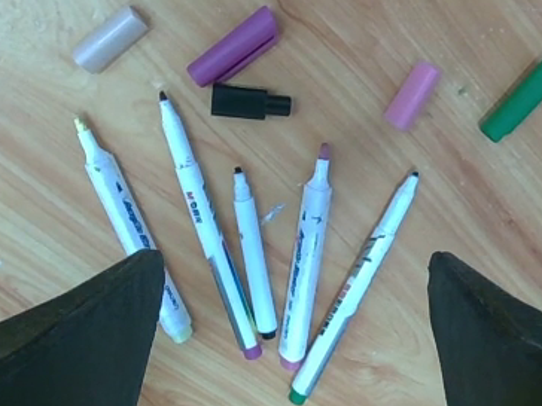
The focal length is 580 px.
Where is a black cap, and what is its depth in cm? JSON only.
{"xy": [249, 103], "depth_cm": 24.2}
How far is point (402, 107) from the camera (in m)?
0.25
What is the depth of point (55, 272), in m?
0.26
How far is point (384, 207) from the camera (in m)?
0.28
